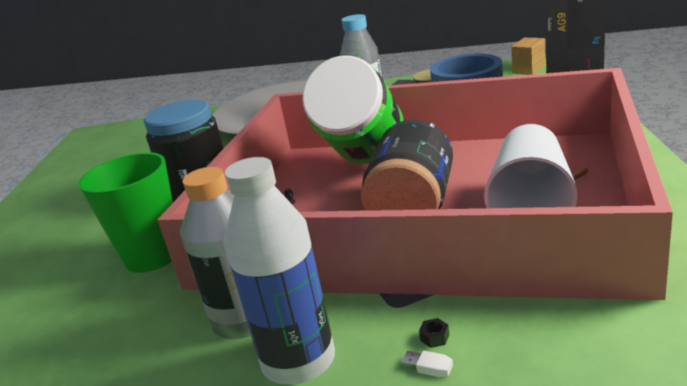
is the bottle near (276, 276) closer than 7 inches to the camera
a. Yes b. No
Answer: b.
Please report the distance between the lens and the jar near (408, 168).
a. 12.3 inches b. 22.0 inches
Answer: b.
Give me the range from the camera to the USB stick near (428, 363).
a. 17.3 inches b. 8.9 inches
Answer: a.
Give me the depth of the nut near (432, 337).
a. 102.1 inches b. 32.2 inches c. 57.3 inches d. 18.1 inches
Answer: d.
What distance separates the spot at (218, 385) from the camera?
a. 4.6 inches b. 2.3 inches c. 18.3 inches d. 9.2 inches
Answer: c.
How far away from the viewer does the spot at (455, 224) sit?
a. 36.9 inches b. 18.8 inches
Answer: b.
